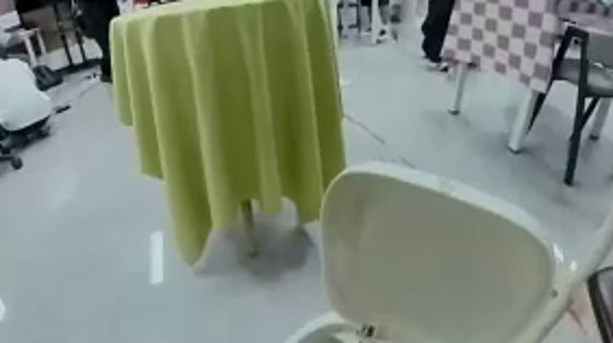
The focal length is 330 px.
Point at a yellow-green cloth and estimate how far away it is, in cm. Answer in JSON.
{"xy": [227, 90], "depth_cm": 71.3}
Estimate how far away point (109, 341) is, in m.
0.81
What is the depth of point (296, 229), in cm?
111.6
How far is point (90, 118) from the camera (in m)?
2.36
